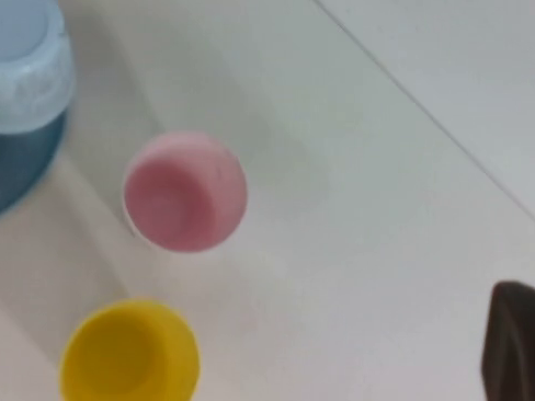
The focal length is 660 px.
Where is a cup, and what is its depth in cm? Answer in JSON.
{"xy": [133, 352], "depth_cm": 43.4}
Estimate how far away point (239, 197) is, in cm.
40.9
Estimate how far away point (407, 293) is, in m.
0.526
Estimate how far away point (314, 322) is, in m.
0.495
